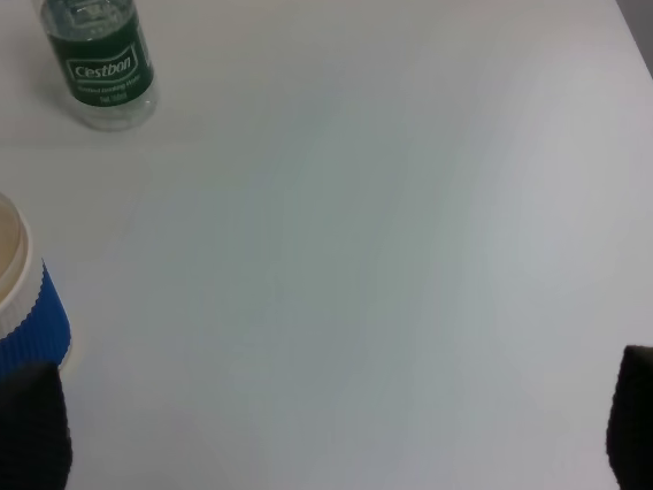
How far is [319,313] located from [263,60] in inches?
8.53

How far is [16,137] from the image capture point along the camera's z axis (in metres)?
0.44

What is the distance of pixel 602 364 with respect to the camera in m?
0.37

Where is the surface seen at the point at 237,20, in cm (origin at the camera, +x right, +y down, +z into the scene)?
(-6.7, -17.0, 53.2)

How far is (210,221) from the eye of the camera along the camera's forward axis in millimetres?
412

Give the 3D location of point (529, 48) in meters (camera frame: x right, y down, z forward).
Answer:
(0.154, -0.149, 0.535)

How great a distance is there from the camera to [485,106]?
1.615 feet

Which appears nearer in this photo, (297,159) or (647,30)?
(297,159)

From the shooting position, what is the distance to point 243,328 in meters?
0.37

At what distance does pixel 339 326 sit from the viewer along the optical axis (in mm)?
375

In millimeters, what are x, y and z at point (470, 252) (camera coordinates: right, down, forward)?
(85, 4, 412)

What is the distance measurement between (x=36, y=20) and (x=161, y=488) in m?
0.36

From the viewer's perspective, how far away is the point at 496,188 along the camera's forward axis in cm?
44.5

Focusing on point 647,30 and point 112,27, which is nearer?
point 112,27

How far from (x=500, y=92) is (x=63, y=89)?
0.30 metres

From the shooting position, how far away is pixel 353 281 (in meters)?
0.39

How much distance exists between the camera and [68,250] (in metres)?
0.39

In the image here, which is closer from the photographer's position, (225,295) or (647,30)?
(225,295)

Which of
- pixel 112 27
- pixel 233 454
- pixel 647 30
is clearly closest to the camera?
pixel 233 454

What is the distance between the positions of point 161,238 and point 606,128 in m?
0.31

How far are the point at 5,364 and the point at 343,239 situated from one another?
0.19 m

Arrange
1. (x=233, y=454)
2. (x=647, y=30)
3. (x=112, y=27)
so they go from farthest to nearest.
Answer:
(x=647, y=30)
(x=112, y=27)
(x=233, y=454)

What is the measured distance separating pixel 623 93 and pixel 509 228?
0.17 metres
